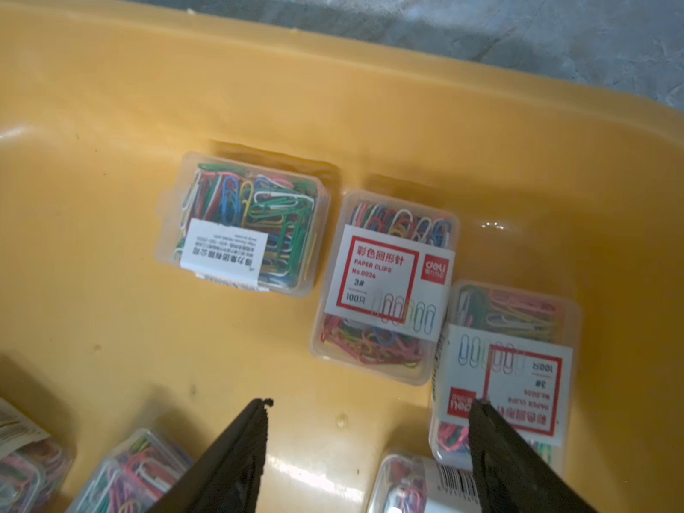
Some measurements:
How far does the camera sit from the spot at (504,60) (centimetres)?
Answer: 14.6 centimetres
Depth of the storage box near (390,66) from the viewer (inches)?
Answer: 3.0 inches
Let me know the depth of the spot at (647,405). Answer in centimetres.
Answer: 8.9 centimetres
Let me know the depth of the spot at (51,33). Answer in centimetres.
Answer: 10.4 centimetres
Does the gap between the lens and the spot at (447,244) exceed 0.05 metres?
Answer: yes
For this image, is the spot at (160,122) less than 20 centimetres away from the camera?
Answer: yes
